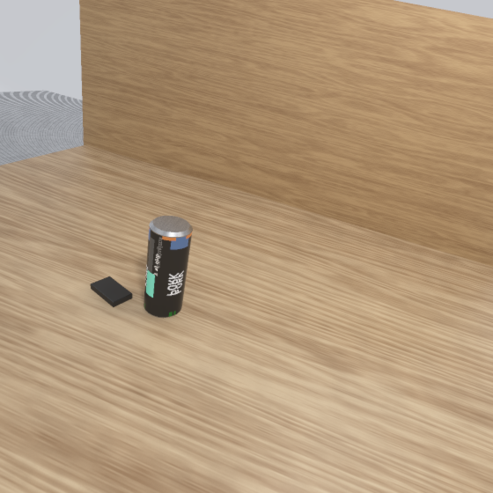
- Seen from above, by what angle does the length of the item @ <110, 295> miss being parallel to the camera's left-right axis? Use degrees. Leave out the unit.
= 37
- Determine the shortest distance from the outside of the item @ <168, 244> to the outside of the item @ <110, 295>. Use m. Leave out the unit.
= 0.02
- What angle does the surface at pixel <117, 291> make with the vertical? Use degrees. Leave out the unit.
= 90
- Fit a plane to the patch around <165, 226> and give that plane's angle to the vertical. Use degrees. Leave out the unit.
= 89
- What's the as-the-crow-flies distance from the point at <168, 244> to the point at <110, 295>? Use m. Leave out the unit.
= 0.13
